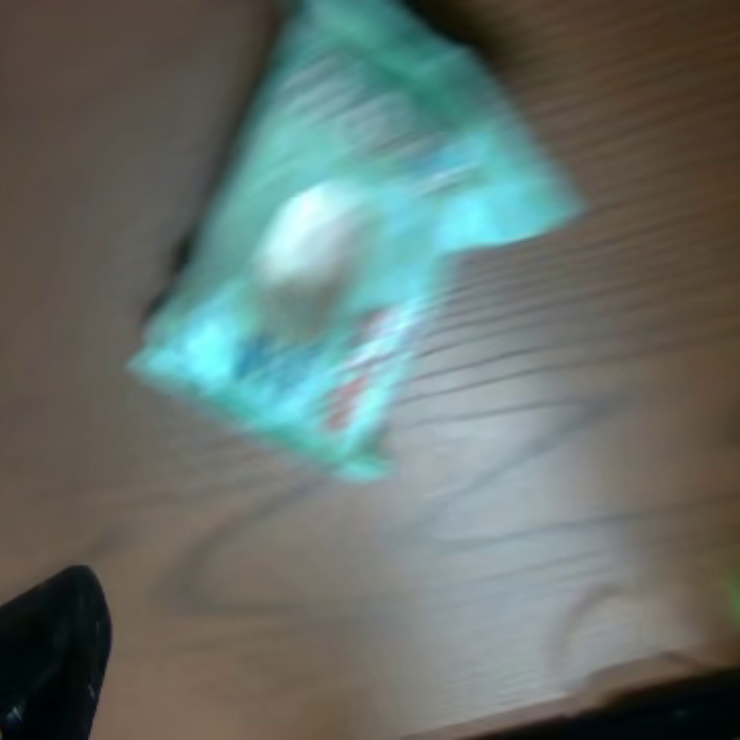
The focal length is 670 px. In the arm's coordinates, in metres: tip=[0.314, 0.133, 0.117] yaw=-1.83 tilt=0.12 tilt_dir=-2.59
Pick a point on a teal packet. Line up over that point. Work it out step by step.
Teal packet: pixel (395, 175)
Spot straight below the gripper: (400, 341)
Error right in the image ~ -0.001 m
Error up in the image ~ 0.041 m
Image right, in the arm's axes = (cos(yaw), sin(yaw)) = (cos(-1.83), sin(-1.83)) = (-0.256, -0.967)
Image up, in the arm's axes = (-sin(yaw), cos(yaw)) = (0.967, -0.256)
Move = error right * image right + error up * image up = -0.001 * (-0.256, -0.967) + 0.041 * (0.967, -0.256) = (0.040, -0.010) m
Goal = tip + move = (0.314, 0.133) + (0.040, -0.010) = (0.354, 0.123) m
Length of the move = sqrt(0.040**2 + (-0.010)**2) = 0.041 m
Lined up already (within 0.02 m)? 0.041 >= 0.02, so no
